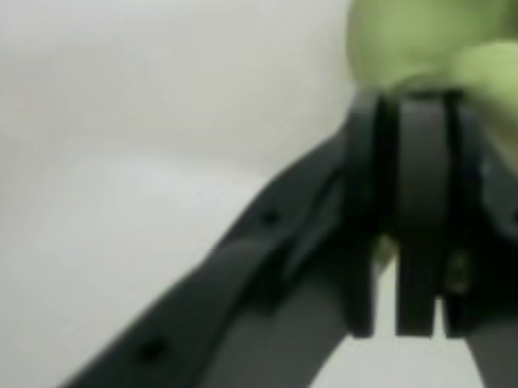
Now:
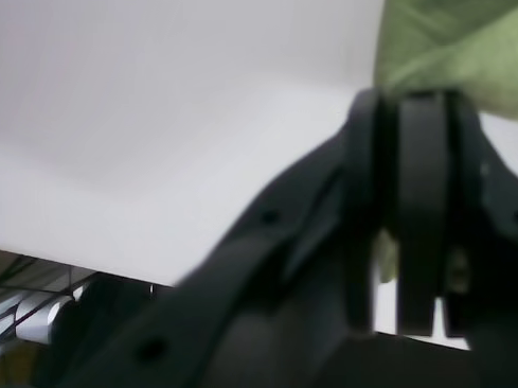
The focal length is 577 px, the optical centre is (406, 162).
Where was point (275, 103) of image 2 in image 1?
hidden
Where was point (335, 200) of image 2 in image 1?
on the gripper
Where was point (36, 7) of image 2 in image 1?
out of view
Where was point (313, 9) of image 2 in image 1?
hidden
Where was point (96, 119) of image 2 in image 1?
out of view
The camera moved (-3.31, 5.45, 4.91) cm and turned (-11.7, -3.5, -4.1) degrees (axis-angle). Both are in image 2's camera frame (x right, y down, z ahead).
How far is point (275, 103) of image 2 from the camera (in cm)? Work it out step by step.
In image 1: hidden, so can't triangulate
Depth ~ 23.9 cm
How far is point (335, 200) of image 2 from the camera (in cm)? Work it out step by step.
In image 1: it moves with the camera, so can't triangulate
Depth ~ 9.2 cm
